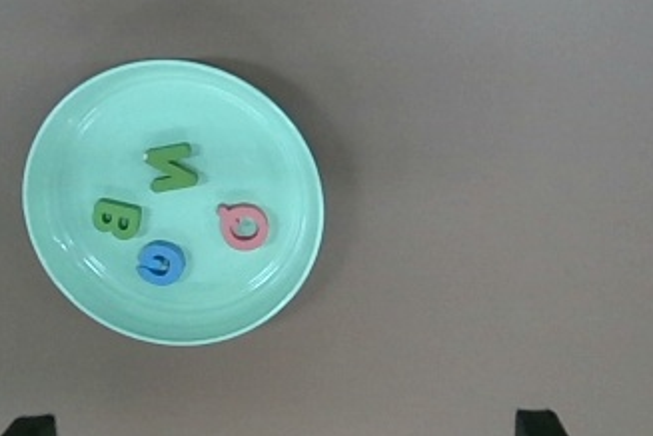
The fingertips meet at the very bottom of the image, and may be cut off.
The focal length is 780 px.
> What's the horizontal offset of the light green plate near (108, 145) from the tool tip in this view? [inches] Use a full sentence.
Centering the tool tip on the light green plate near (108, 145) calls for a sideways translation of 5.5 in to the left.
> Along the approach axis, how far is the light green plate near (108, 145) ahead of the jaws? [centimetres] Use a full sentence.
Measured along the approach axis, the fingertips are short of the light green plate near (108, 145) by 36.0 cm.
